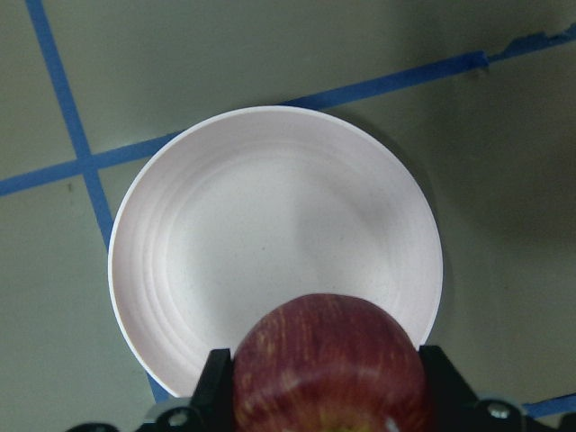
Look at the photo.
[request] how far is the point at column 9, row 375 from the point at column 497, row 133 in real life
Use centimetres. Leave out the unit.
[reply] 36.7
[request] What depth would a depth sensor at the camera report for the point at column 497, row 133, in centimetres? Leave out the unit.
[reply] 26.1
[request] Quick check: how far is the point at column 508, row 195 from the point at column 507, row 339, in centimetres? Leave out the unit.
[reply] 9.8
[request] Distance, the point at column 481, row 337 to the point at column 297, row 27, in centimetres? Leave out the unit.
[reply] 23.5
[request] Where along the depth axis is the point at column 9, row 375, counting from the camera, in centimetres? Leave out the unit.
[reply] 29.0
